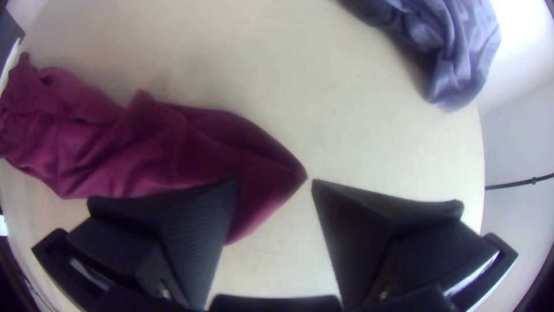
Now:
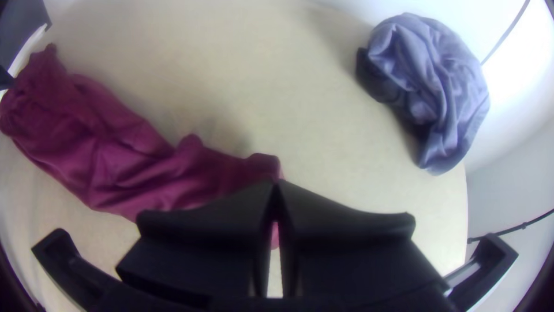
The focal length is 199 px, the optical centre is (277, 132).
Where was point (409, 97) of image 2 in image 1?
[407, 20]
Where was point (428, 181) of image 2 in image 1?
[441, 120]
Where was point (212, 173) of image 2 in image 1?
[161, 130]
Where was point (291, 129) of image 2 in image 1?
[260, 63]
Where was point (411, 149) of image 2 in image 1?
[417, 80]
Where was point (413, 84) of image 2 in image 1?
[410, 4]
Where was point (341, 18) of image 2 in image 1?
out of view
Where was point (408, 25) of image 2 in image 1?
out of view
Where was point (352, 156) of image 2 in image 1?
[343, 89]
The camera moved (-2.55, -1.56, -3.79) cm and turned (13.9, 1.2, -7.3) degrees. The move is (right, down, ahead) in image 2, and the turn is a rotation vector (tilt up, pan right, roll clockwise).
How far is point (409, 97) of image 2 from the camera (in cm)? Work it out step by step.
In image 1: (407, 20)
Lens distortion: too large to triangulate
Depth ≈ 21.2 cm
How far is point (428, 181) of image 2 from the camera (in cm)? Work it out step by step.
In image 1: (441, 120)
Lens distortion: too large to triangulate
Depth ≈ 20.0 cm
